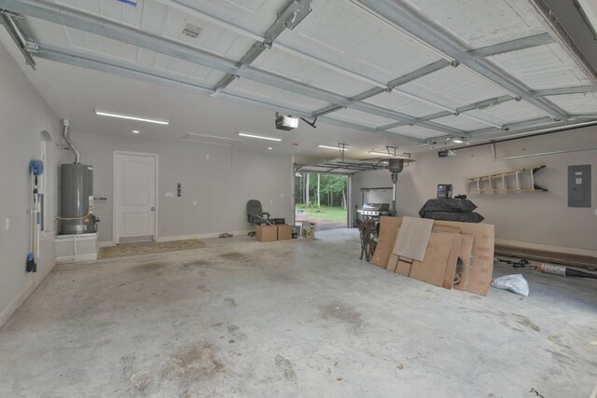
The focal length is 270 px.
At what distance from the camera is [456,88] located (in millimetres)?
2969

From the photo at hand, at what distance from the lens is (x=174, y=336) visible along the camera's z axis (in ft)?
7.89

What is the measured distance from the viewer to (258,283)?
3869 millimetres

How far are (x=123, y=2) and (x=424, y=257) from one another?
4549 millimetres

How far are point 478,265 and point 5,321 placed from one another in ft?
18.0

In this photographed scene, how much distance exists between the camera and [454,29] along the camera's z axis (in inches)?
76.9

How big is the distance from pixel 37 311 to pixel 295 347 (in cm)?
277

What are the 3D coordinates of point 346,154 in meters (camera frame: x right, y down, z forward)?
(1.47, -1.37, 8.27)

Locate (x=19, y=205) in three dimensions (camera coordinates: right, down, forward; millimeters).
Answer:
(-3034, 71, 2934)

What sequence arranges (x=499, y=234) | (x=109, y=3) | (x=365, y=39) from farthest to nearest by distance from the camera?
(x=499, y=234)
(x=365, y=39)
(x=109, y=3)

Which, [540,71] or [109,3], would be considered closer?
[109,3]

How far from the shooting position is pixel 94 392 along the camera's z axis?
5.66ft

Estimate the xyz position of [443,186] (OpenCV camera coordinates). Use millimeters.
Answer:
(3241, -271, 6035)

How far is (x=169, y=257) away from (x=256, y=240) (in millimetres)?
2370

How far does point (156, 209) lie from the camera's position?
6832mm

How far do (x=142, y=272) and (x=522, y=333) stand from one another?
4.94m

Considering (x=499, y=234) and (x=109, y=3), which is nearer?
(x=109, y=3)

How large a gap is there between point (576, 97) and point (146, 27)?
4447mm

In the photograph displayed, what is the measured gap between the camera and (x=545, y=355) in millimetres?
2205

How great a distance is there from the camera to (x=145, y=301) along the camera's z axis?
10.4ft

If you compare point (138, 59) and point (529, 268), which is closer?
point (138, 59)

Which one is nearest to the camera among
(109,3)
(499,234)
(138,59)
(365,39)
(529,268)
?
(109,3)

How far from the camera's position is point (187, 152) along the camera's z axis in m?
7.23
